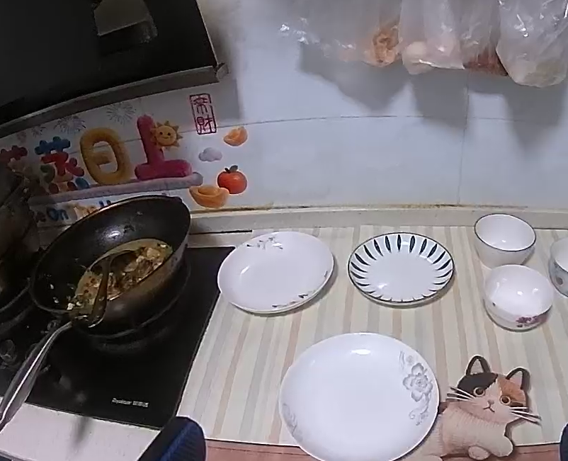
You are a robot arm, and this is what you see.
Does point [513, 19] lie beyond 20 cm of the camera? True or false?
true
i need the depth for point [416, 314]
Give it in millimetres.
approximately 639 mm
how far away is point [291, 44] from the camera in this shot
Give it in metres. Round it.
approximately 0.67 m
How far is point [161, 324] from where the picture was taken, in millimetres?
approximately 690 mm
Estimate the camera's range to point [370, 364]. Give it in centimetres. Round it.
approximately 58 cm
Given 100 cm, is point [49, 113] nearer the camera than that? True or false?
true
